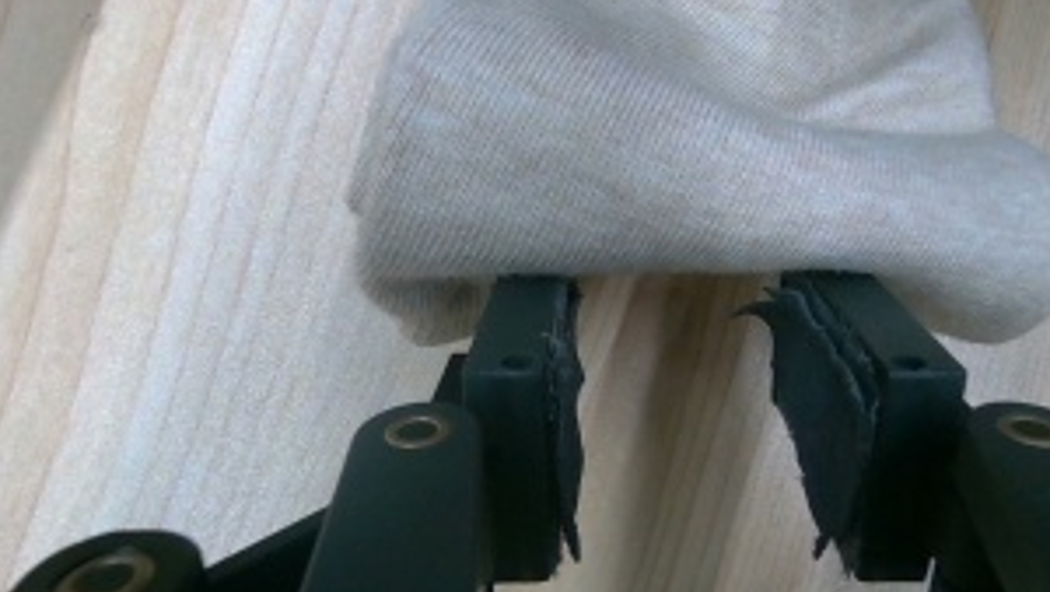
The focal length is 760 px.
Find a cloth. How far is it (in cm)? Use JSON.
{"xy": [687, 96], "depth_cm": 8.5}
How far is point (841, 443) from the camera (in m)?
0.081
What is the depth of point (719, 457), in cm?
12.1
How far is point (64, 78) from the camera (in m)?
0.131
